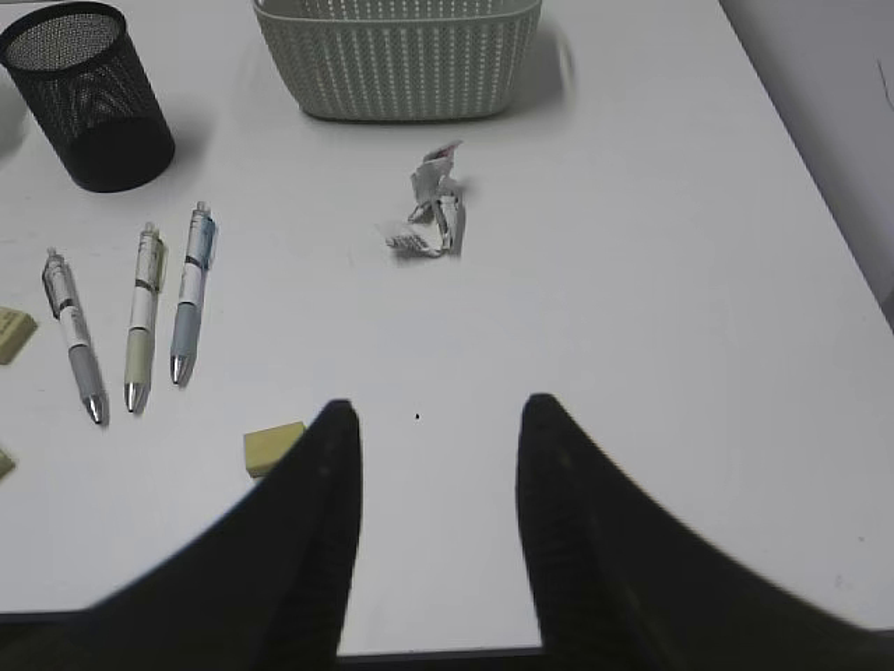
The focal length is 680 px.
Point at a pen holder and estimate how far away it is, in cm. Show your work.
Position in the image: (70, 56)
Edges: (37, 118), (144, 75)
Size in pixels = sqrt((144 - 37)**2 + (118 - 75)**2) = 115 px
Real size ~ 7.3 cm
Depth = focal length * real size / size in pixels = 680 * 7.3 / 115 = 43.2 cm
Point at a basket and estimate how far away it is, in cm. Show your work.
Position in the image: (355, 59)
Edges: (274, 60), (523, 60)
Size in pixels = 523 - 274 = 249 px
Real size ~ 17.9 cm
Depth = focal length * real size / size in pixels = 680 * 17.9 / 249 = 48.9 cm
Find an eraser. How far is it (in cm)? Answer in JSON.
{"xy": [266, 446], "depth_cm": 35.7}
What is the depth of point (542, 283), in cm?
43.1
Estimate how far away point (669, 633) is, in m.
0.059
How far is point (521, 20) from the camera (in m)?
0.462
